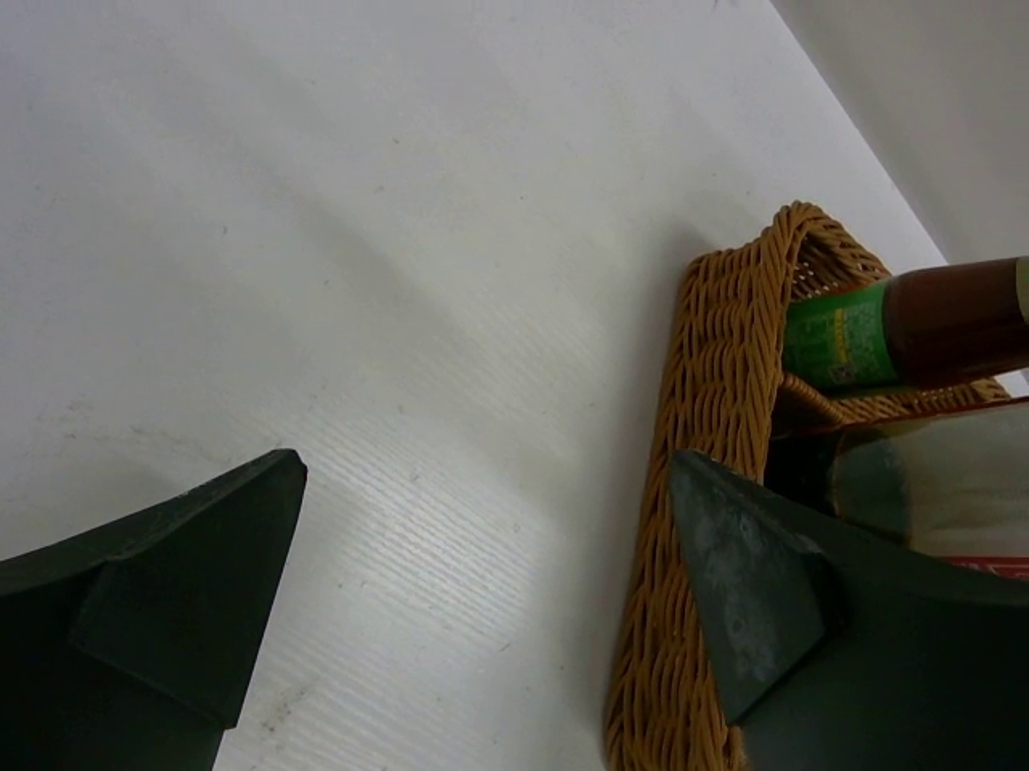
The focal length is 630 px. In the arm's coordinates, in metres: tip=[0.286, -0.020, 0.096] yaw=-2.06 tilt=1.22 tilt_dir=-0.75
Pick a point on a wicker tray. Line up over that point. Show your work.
Wicker tray: at (727, 386)
Going straight down, the gripper lands at: (347, 493)
Error right in the image ~ 0.154 m
Error up in the image ~ 0.051 m
Image right, in the arm's axes = (cos(yaw), sin(yaw)) = (cos(-2.06), sin(-2.06)) = (-0.470, -0.883)
Image up, in the arm's axes = (-sin(yaw), cos(yaw)) = (0.883, -0.470)
Move = error right * image right + error up * image up = 0.154 * (-0.470, -0.883) + 0.051 * (0.883, -0.470) = (-0.027, -0.160) m
New position = tip + move = (0.286, -0.020) + (-0.027, -0.160) = (0.259, -0.180) m
Length of the move = sqrt((-0.027)**2 + (-0.160)**2) = 0.162 m
Lined up to begin with (within 0.02 m)? 0.162 >= 0.02, so no
